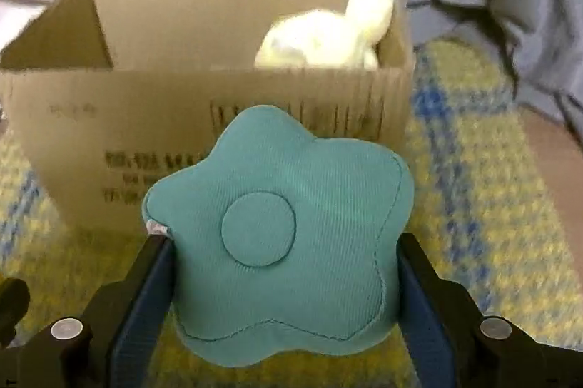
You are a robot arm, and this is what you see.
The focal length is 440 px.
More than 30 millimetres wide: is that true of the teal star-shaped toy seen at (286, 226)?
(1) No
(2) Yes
2
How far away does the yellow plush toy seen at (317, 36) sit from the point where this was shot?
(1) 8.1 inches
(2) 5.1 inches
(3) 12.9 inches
1
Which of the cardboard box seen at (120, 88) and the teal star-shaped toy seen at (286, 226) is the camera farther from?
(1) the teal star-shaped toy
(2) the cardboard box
2
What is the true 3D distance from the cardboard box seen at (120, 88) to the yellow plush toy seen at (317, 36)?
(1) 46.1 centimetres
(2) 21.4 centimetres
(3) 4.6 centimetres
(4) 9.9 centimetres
4
